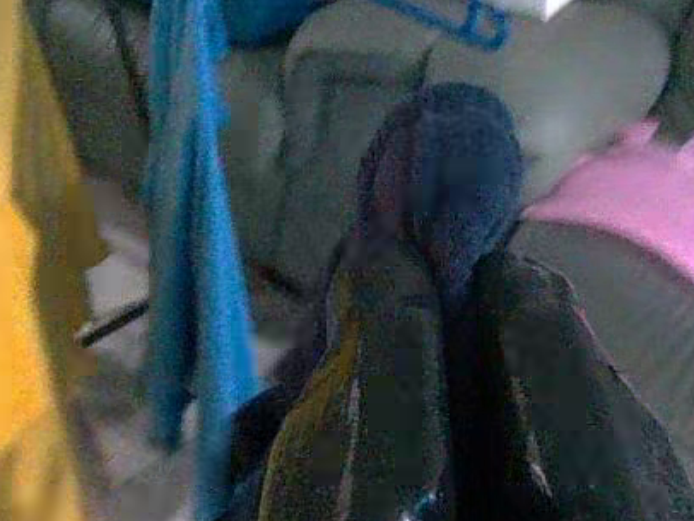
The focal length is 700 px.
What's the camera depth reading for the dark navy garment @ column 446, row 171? around 3.7 in
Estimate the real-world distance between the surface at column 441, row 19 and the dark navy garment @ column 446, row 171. around 37.6 in
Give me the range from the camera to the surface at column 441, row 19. around 38.6 in
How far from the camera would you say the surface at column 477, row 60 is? around 35.2 in
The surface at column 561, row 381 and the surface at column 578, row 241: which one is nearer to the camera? the surface at column 561, row 381
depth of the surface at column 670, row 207 around 34.5 in
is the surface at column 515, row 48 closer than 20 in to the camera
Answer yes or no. no
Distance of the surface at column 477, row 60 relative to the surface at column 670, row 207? around 12.5 in
